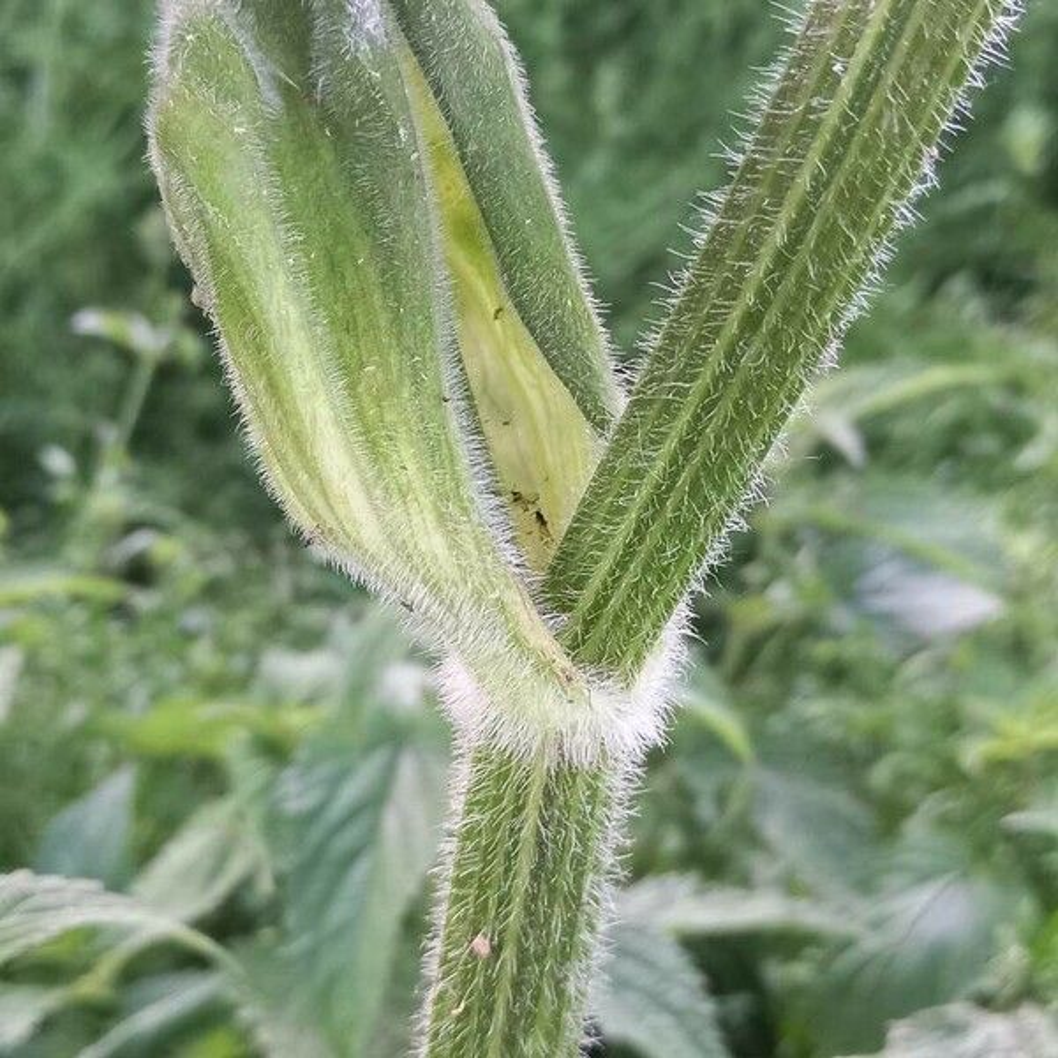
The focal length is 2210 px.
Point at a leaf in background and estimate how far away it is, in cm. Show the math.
Position in the image: (355, 875)
Edge pixels: (337, 1048), (376, 748)
Size in the image = √((376 − 337)² + (1048 − 748)²) = 303 px
Real size ≈ 6.5 cm
Depth = focal length × real size ÷ size in the image = 2210 × 6.5 ÷ 303 = 47.4 cm
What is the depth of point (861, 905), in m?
0.520
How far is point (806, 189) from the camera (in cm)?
35.9
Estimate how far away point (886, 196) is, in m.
0.360
